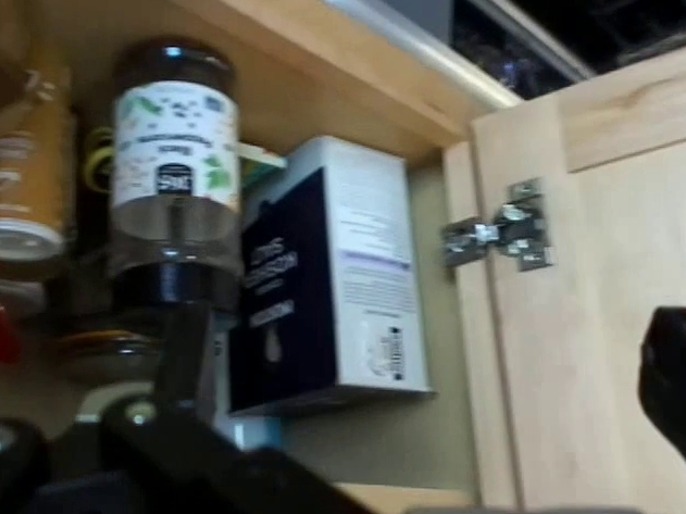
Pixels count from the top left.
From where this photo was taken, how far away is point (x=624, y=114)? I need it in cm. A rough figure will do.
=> I'd say 52 centimeters.
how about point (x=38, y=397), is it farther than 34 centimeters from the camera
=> yes
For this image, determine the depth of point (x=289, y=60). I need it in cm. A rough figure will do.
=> Roughly 44 centimeters from the viewpoint.
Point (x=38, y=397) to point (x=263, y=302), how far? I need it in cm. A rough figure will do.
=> Looks like 18 centimeters.
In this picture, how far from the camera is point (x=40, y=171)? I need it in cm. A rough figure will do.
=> Point (x=40, y=171) sits about 38 centimeters away.
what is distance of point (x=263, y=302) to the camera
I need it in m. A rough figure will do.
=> Point (x=263, y=302) sits about 0.55 meters away.
